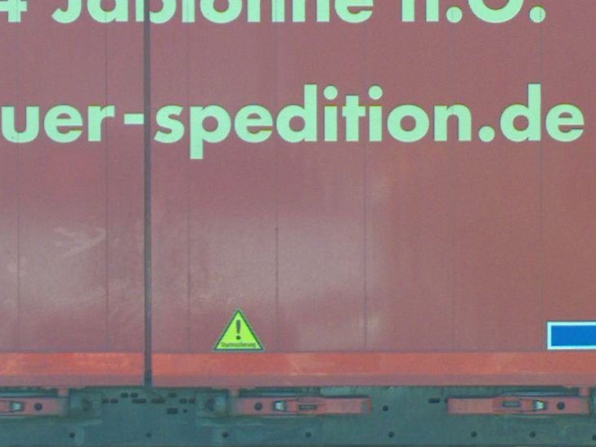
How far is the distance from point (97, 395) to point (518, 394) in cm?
95

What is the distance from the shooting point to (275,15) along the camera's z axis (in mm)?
6481

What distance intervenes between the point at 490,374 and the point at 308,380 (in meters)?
0.41

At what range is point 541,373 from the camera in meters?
6.32

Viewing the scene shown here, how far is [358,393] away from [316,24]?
0.85 metres

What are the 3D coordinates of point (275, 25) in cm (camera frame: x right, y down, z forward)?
(-5, -46, 648)

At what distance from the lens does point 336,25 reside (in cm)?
650

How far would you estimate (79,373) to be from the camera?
20.7ft

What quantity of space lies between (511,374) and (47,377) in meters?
1.05

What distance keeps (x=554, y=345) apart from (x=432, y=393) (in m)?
0.43

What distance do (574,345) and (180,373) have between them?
3.19 ft

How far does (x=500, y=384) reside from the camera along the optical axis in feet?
20.7

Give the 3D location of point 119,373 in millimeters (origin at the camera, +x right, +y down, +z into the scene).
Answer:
(-402, 336, 6305)

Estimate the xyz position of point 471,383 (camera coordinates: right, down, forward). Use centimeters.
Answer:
(39, 36, 636)

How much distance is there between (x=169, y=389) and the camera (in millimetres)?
6353

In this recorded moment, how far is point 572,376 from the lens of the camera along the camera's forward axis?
6350 mm

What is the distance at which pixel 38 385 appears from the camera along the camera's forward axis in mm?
6285

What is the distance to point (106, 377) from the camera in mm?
6318
